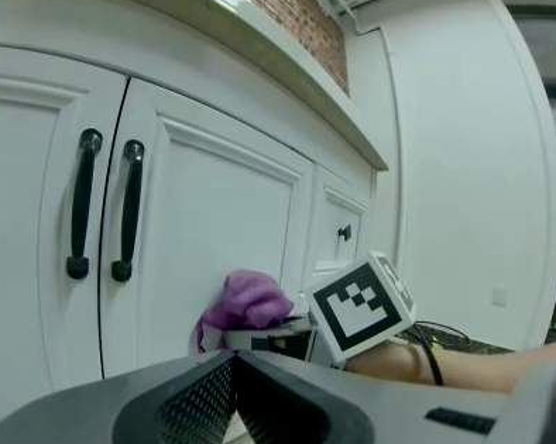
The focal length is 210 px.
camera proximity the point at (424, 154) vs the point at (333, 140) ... the point at (333, 140)
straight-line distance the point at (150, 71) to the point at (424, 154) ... 156.7 cm
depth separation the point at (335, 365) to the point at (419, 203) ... 112.6 cm
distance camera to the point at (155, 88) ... 17.0 cm
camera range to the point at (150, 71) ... 16.4 cm
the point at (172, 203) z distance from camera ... 19.1 cm
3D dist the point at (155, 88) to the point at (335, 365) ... 29.5 cm
